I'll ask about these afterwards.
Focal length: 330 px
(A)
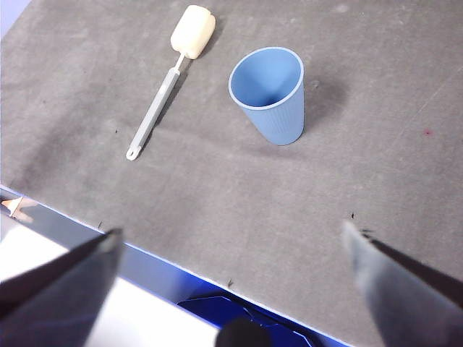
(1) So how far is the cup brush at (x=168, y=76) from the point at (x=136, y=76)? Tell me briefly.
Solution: Just about 7.8 centimetres.
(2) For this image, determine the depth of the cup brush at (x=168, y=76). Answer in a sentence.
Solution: The camera is 53.4 centimetres from the cup brush at (x=168, y=76).
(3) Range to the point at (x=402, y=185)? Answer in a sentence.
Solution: Its depth is about 36.9 centimetres.
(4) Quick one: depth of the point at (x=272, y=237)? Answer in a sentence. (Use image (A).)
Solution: The point at (x=272, y=237) sits about 39.2 centimetres away.
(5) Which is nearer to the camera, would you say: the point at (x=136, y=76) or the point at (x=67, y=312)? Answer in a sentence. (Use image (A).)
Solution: The point at (x=67, y=312) is nearer.
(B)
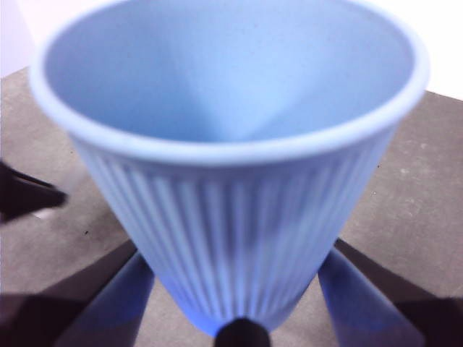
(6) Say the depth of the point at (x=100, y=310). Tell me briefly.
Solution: Close to 5.5 centimetres.
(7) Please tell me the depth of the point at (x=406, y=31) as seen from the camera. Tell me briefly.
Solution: Somewhere near 6.7 centimetres.
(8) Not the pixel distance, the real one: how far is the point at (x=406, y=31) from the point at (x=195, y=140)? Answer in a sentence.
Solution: I get 7.9 centimetres.
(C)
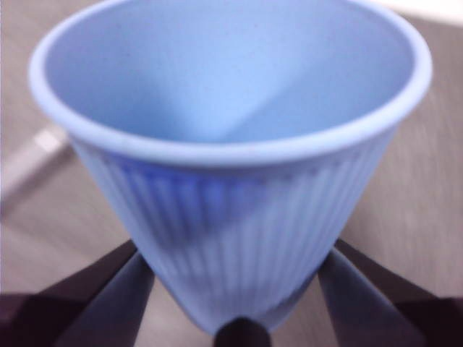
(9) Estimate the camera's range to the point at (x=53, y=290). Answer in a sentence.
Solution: I'd estimate 8.2 centimetres.
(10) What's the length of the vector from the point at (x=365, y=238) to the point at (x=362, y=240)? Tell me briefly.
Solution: Just about 0.4 centimetres.
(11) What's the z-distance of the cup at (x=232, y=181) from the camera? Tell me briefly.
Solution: 4.9 centimetres, roughly.
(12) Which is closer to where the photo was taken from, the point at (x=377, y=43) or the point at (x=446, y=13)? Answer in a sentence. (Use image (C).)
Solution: That would be the point at (x=377, y=43).
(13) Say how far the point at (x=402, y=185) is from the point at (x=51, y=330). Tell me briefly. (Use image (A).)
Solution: Roughly 36.8 centimetres.
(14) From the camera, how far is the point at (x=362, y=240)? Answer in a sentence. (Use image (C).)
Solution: It's about 25.4 centimetres away.
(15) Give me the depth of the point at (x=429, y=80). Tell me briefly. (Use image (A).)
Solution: 40.5 centimetres from the camera.
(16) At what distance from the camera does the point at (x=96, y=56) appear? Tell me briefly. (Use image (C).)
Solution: About 8.2 centimetres.
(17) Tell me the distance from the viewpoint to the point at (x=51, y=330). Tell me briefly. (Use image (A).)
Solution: Maybe 8.6 centimetres.
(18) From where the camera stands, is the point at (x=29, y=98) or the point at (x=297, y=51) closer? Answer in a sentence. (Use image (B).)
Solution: That's the point at (x=297, y=51).
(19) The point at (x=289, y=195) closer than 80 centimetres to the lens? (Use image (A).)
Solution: yes
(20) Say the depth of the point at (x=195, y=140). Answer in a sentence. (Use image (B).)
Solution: It's 12.5 centimetres away.
